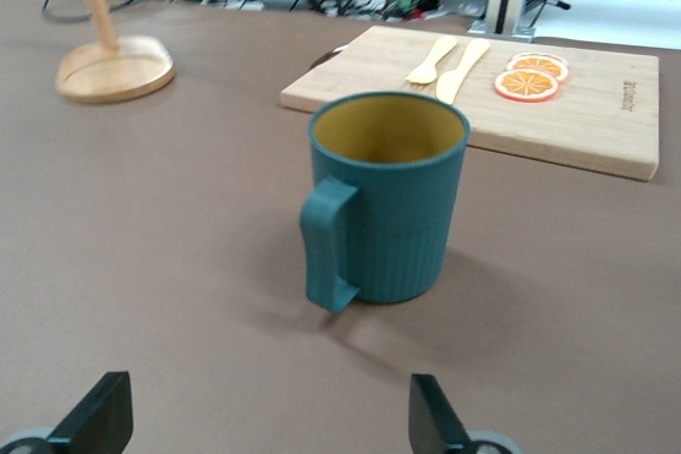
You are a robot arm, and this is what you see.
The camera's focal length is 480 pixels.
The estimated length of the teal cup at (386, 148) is 0.12 m.
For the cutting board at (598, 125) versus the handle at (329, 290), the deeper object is the cutting board.
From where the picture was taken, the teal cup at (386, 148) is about 0.29 m away.
